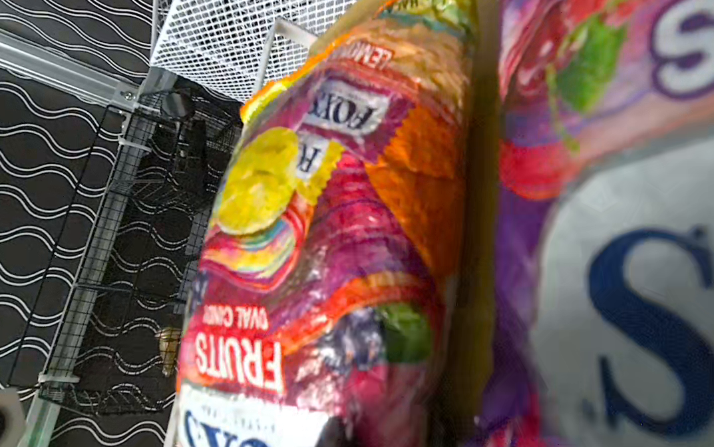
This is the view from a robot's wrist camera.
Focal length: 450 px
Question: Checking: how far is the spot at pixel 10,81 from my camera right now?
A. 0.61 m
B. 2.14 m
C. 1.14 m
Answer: A

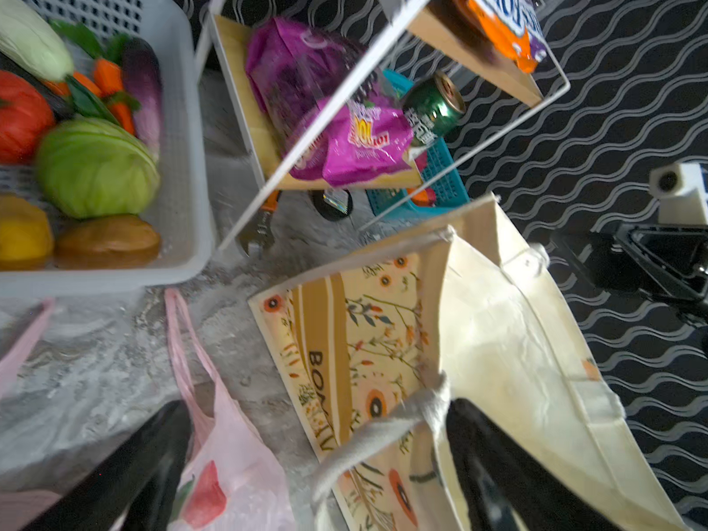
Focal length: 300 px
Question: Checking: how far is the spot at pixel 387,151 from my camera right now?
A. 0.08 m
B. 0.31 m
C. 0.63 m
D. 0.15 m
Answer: B

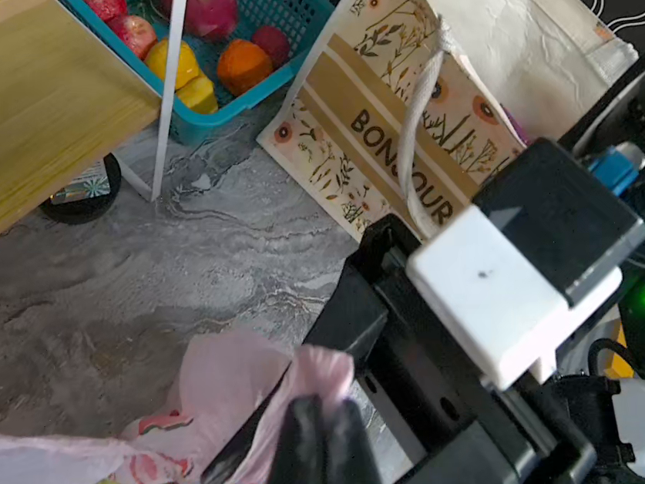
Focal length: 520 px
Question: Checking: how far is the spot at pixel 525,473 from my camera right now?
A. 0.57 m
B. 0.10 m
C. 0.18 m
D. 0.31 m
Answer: C

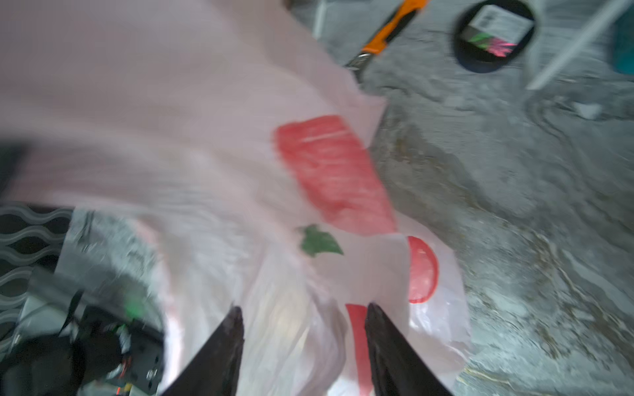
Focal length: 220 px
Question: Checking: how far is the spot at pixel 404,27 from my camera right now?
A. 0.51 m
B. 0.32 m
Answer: B

